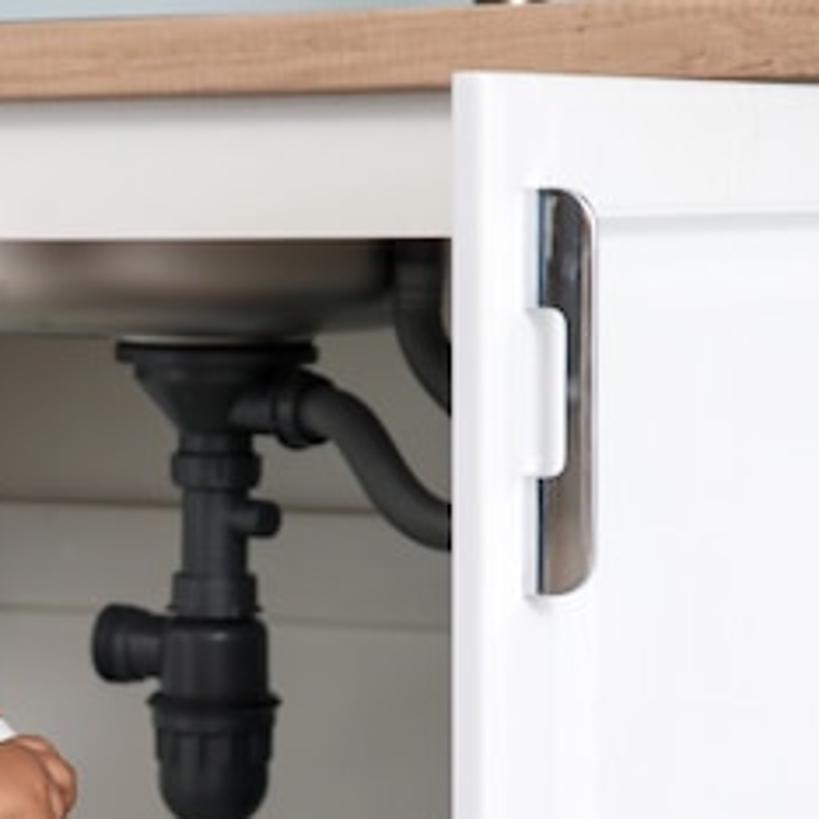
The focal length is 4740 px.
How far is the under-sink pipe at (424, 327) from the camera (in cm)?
269.7
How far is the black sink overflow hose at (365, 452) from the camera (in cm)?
280.2
